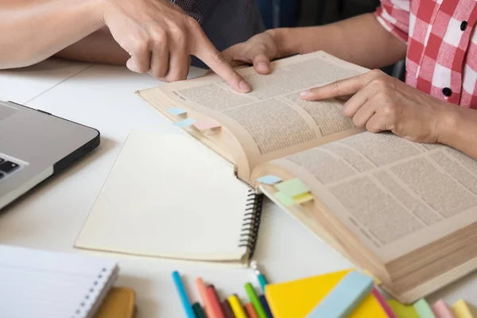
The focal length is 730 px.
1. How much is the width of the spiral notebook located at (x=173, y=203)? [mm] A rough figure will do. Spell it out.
one hundred forty-five millimetres
